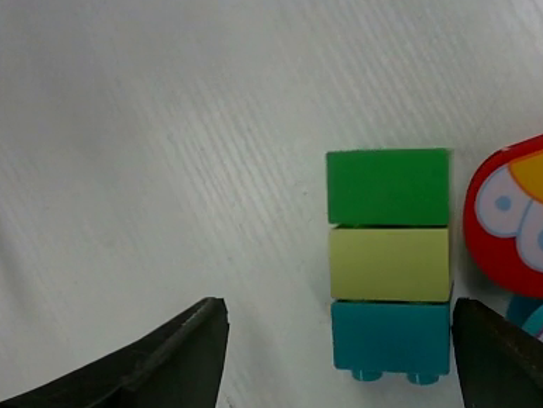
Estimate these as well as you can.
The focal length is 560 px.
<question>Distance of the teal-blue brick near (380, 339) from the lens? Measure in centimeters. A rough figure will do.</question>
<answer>It's about 15 cm away.</answer>
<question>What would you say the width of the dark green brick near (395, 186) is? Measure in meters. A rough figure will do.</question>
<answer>About 0.02 m, judging by the image.</answer>
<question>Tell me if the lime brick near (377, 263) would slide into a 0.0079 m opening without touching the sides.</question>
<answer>no</answer>
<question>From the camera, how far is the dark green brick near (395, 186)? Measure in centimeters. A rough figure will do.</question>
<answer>I'd estimate 14 cm.</answer>
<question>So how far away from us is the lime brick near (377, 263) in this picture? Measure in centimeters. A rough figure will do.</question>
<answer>I'd say 14 cm.</answer>
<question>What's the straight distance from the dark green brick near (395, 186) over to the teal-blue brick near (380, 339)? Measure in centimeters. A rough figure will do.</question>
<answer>Around 4 cm, point to point.</answer>
